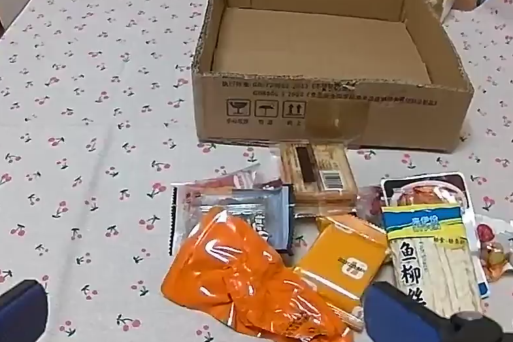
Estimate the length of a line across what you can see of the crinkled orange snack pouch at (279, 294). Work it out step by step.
True size: about 12.9 cm
Edge pixels: (181, 247), (347, 327)
Size in the image = sqrt((347 - 181)^2 + (327 - 247)^2) = 184 px
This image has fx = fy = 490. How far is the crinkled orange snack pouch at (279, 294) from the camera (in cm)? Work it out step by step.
Distance = focal length * true size / size in the image = 490 * 12.9 / 184 = 34.4 cm
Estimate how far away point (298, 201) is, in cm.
37.4
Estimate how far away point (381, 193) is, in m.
0.385
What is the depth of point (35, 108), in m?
0.504
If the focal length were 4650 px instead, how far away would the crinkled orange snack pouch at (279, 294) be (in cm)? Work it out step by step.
Distance = focal length * true size / size in the image = 4650 * 12.9 / 184 = 326.0 cm
